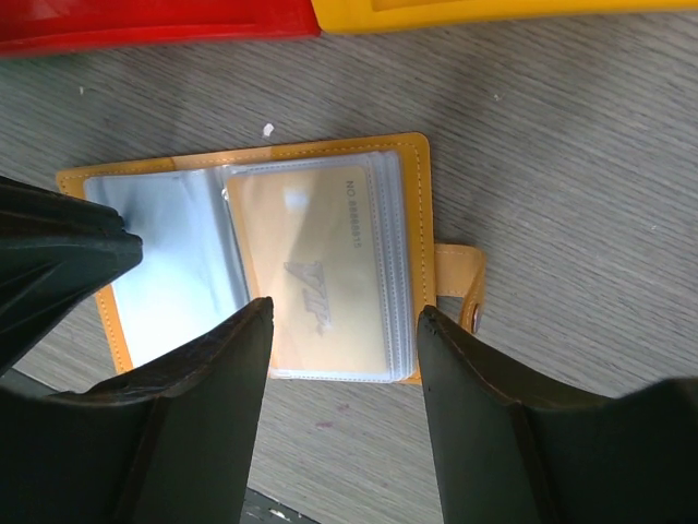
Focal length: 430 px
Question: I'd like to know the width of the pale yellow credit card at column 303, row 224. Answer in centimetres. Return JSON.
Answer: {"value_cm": 5.4}

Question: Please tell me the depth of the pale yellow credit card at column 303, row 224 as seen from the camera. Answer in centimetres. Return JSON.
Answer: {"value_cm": 15.9}

